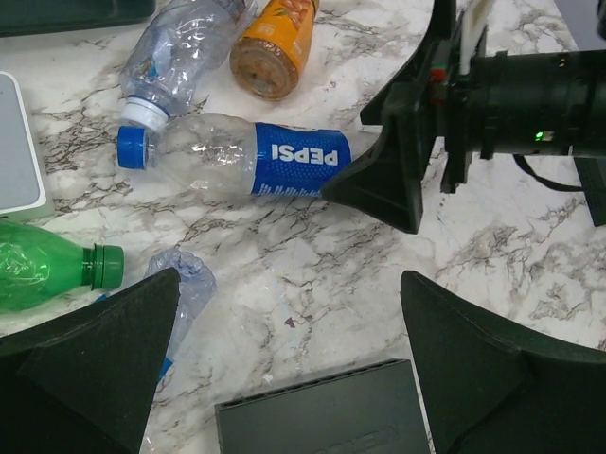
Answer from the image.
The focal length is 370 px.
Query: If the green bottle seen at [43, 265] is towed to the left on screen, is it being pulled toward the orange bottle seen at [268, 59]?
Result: No.
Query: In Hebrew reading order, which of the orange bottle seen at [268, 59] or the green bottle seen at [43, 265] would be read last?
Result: The green bottle.
